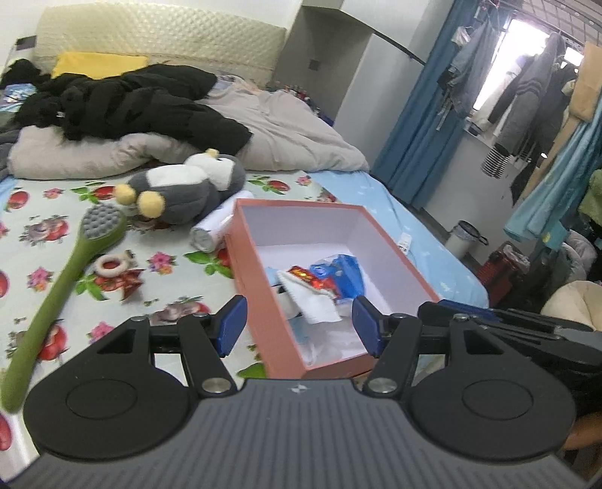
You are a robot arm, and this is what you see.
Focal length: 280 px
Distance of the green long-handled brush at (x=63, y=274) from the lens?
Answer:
About 34 centimeters
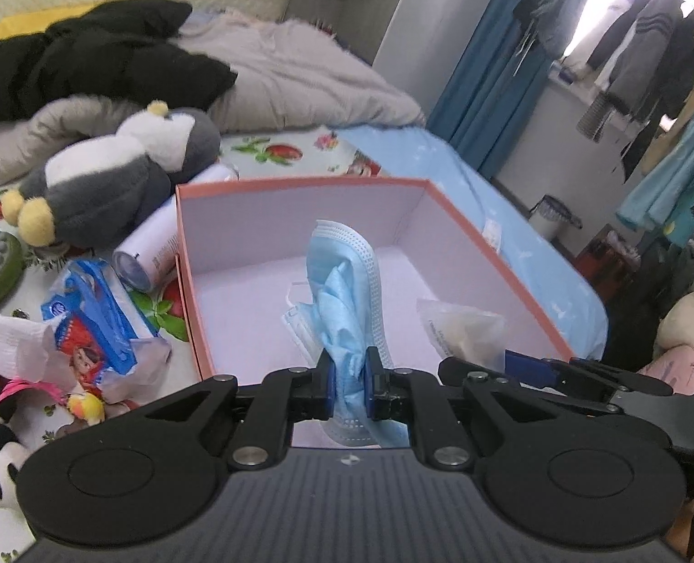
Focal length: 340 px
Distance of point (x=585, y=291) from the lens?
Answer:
About 63 centimeters
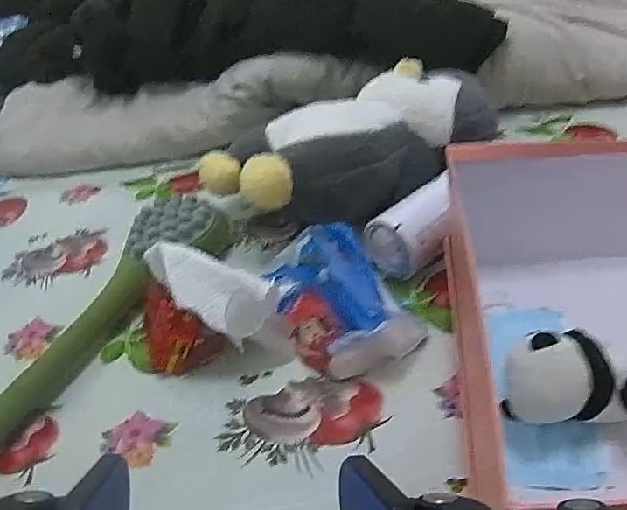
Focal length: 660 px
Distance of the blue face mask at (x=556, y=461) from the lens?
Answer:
About 39 centimeters
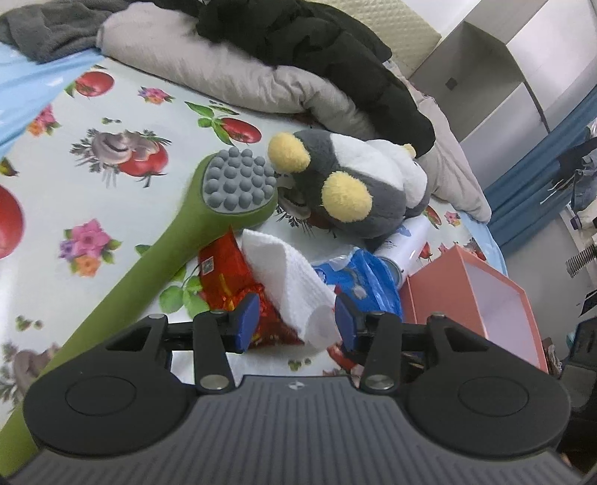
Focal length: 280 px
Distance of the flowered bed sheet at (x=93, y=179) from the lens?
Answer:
About 23 centimeters
